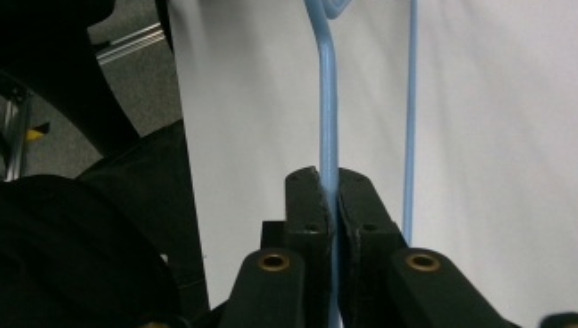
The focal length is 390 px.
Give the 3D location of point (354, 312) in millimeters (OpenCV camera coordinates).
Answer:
(13, 30, 78)

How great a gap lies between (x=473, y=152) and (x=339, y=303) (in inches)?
6.74

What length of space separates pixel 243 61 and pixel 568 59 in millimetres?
215

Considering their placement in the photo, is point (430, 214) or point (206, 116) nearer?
point (430, 214)

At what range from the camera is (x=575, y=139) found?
0.692 feet

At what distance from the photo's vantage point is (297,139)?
256mm

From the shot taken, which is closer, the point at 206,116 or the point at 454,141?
the point at 454,141

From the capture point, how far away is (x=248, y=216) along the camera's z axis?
23.9 centimetres

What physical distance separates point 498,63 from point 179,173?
1.054 feet

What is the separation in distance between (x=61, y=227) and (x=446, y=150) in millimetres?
332

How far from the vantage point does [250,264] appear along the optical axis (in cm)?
6.9

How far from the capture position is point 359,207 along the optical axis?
86 mm

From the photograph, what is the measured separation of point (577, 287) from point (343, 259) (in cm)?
16.2

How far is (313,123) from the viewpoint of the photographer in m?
0.26

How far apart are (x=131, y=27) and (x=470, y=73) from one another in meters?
1.43

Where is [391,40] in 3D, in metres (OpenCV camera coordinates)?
(0.072, -0.087, 0.275)

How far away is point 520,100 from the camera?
230mm

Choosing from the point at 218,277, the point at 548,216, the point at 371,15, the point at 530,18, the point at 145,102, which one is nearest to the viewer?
the point at 548,216

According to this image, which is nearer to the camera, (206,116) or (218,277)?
(218,277)

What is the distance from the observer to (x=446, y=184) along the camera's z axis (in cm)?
21.7

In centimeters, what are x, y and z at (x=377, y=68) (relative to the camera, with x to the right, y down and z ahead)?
(6.0, -6.5, 26.6)

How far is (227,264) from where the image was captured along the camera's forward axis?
228 mm

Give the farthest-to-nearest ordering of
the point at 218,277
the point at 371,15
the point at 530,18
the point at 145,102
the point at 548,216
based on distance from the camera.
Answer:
the point at 145,102
the point at 371,15
the point at 530,18
the point at 218,277
the point at 548,216
